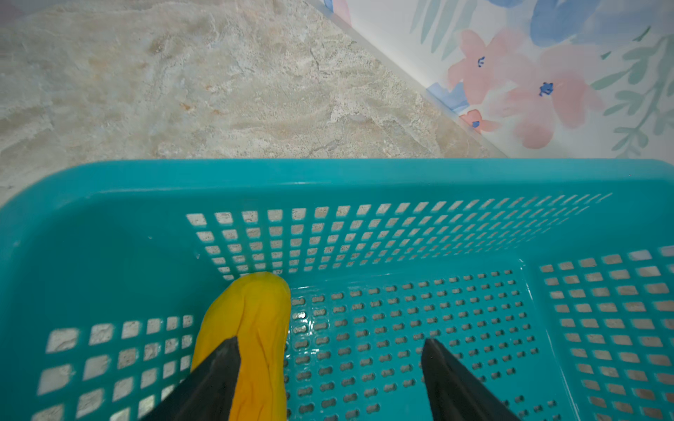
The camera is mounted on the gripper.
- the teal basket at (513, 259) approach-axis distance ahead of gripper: 11.8 centimeters
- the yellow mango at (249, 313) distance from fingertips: 6.0 centimeters
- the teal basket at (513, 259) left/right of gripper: right
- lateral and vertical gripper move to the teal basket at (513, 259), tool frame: right by 17.2 centimeters, down by 4.8 centimeters
